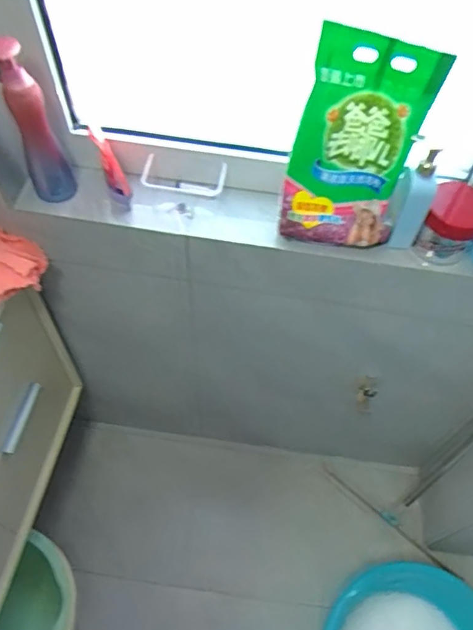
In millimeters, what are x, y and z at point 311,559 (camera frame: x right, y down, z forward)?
(210, 685, 1323)

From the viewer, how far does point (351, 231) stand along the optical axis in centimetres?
77.4

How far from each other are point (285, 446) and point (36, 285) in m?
0.889

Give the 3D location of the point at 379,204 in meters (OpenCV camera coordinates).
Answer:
(0.225, -0.173, 0.761)

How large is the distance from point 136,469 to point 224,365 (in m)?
0.481

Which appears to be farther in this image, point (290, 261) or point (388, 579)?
point (388, 579)

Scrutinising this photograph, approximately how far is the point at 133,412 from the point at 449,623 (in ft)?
3.174

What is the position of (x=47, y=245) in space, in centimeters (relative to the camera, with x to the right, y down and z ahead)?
(-31.3, -11.5, 83.3)

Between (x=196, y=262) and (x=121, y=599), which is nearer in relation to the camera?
(x=196, y=262)

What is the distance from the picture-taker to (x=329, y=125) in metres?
0.698

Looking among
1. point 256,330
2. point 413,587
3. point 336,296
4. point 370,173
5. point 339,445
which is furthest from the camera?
point 339,445

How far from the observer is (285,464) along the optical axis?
1.436 meters

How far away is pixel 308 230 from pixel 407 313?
35.3 centimetres

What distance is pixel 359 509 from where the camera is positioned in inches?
53.72

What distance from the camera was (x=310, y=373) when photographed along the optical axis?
118.2 centimetres

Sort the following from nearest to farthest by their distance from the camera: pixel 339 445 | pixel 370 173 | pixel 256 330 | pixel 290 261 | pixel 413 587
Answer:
pixel 370 173, pixel 290 261, pixel 256 330, pixel 413 587, pixel 339 445

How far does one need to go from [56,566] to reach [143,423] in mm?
405

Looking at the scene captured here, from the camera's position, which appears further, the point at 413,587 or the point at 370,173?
the point at 413,587

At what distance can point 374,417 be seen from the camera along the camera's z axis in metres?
1.274

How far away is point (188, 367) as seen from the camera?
1176 millimetres

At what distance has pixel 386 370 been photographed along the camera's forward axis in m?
1.137

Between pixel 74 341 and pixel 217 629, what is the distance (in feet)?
2.719

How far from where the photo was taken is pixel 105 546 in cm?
130.2
